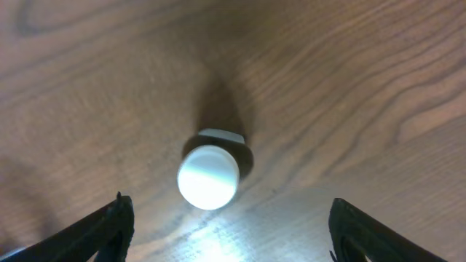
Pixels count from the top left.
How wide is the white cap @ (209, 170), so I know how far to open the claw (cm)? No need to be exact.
I'd estimate 3 cm.

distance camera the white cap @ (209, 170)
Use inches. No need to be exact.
That's 5 in.

